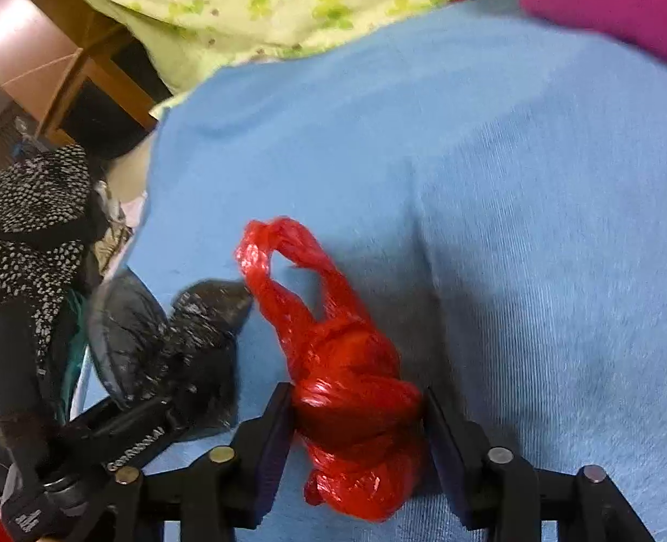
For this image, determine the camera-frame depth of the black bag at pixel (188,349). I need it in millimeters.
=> The camera is 182 millimeters from the black bag at pixel (188,349).
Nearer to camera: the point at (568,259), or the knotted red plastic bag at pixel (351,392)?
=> The knotted red plastic bag at pixel (351,392).
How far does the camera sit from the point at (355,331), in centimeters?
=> Depth: 12.6 centimeters.
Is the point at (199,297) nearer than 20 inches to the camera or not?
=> yes
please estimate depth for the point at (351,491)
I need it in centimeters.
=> Close to 9.5 centimeters.
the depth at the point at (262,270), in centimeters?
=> The camera is 14.6 centimeters from the point at (262,270).
